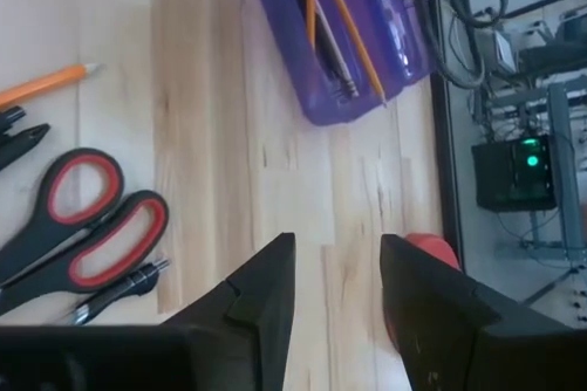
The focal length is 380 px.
The left-right offset of the orange pencil at (16, 93) with respect to the end effector is 0.162 m to the left.
Measured along the approach axis, the fingertips are short of the red-handled scissors at (42, 232) by 0.078 m.
The side-to-side move that centers the gripper on the red-handled scissors at (42, 232) is 0.147 m to the left.
The TCP, moving up or down in the tool frame to center on the orange pencil at (16, 93), needs to go 0.030 m up.
In the pointing direction, the distance still to close between the jaws and the orange pencil at (16, 93) is 0.106 m.
